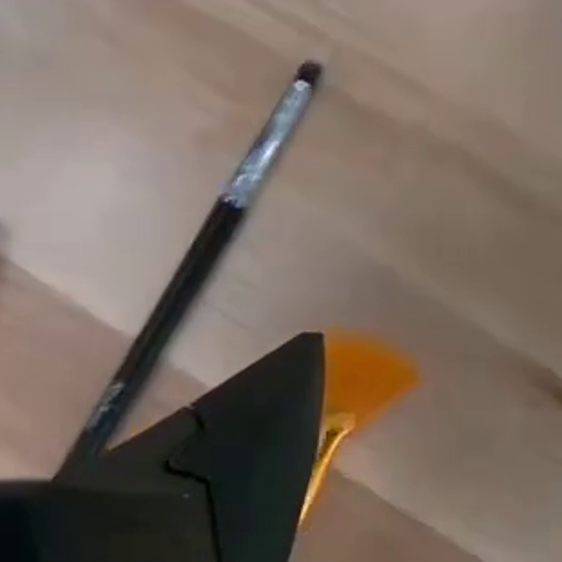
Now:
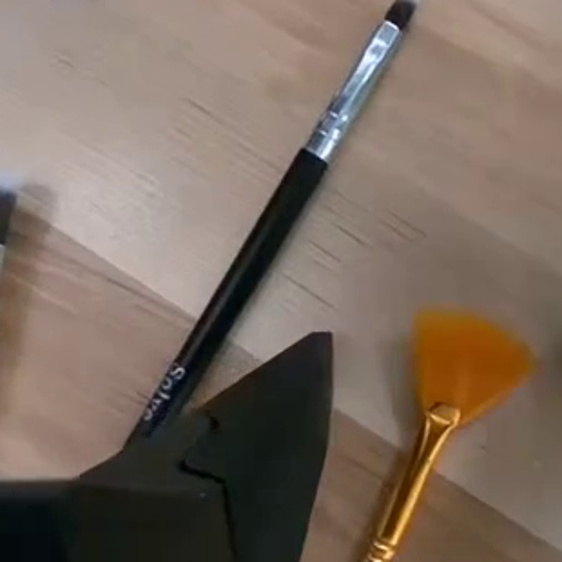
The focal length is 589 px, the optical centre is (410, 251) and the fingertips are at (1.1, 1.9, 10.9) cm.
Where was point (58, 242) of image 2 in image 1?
[13, 273]
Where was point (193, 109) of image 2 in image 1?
[131, 160]
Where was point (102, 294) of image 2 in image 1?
[51, 317]
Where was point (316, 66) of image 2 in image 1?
[236, 119]
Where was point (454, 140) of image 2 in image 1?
[354, 184]
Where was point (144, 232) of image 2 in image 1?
[87, 266]
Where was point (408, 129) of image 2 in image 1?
[317, 175]
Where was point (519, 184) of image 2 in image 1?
[410, 223]
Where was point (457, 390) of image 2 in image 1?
[352, 399]
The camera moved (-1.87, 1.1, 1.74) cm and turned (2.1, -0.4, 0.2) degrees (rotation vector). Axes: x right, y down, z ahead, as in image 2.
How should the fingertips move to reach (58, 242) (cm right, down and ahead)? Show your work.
In image 1: (13, 273)
Lens distortion: small
Corrected for the turn = (13, 273) rotated by (-2.1, 0.4, -0.2) degrees = (18, 296)
Shift in y = 296 - 242 = 54 px
Pixels from centre = 296 - 251 = 45 px
Depth = (focal length · move down - pixels from centre · move ahead) / shift = (589 · 1.1 - 45 · 1.74) / 54 = (647.9 - 78.3) / 54 = 569.6 / 54 = 10.5 cm
Right of the camera = (x - centre x) · depth / focal length = (58 - 410) · 10.5 / 589 = -6.3 cm
Down from the camera = (y - centre y) · depth / focal length = (242 - 251) · 10.5 / 589 = -0.2 cm
From the fingertips = (right, down, depth) - fingertips = (-6.3, -0.2, 10.5) - (1.1, 1.9, 10.9) = (-7.4, -2.1, -0.4) cm
If I closed now, would that point be between the fingertips? no
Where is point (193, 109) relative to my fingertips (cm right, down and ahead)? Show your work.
In image 1: (131, 160)
Lens distortion: small
Corrected for the turn = (131, 160) rotated by (-2.1, 0.4, -0.2) degrees = (137, 183)
Shift in y = 183 - 109 = 74 px
Pixels from centre = 183 - 251 = -68 px
Depth = (focal length · move down - pixels from centre · move ahead) / shift = (589 · 1.1 - (-68) · 1.74) / 74 = (647.9 - (-118.32)) / 74 = 766.22 / 74 = 10.4 cm
Right of the camera = (x - centre x) · depth / focal length = (193 - 410) · 10.4 / 589 = -3.8 cm
Down from the camera = (y - centre y) · depth / focal length = (109 - 251) · 10.4 / 589 = -2.5 cm
From the fingertips = (right, down, depth) - fingertips = (-3.8, -2.5, 10.4) - (1.1, 1.9, 10.9) = (-4.9, -4.4, -0.5) cm
If I closed now, would that point be between the fingertips? no
